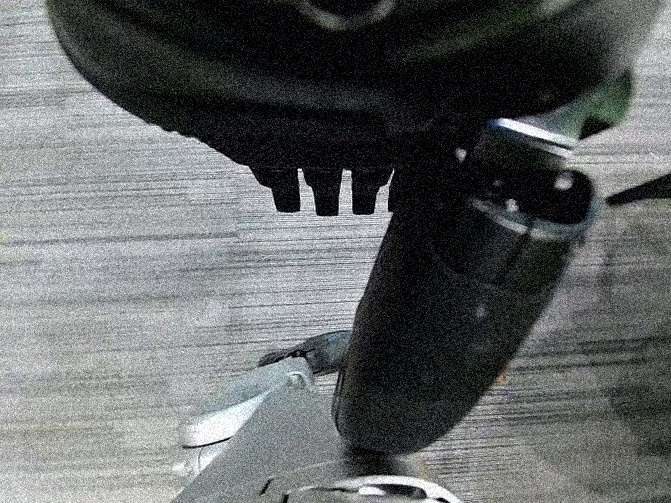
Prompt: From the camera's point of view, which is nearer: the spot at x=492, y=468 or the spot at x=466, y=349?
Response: the spot at x=466, y=349

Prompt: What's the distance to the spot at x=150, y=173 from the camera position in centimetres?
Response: 58.9 centimeters

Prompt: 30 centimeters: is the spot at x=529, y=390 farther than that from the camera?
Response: yes

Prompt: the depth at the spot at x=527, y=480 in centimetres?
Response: 57.6 centimeters

